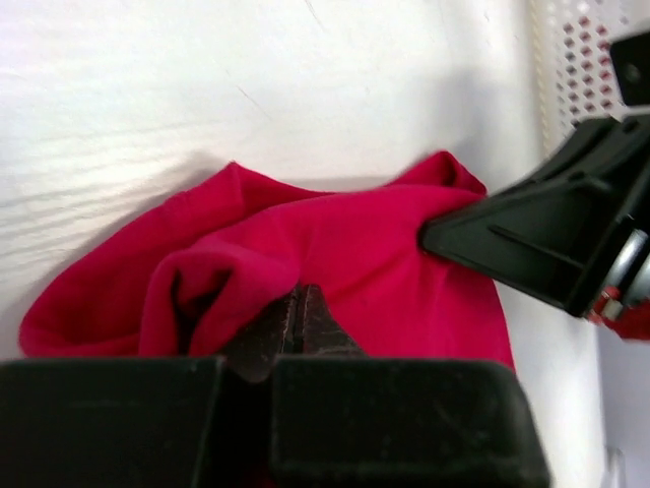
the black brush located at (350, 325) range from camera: Can't see any black brush.
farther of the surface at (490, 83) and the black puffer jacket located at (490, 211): Not in the image.
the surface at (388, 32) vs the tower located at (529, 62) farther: Not visible.
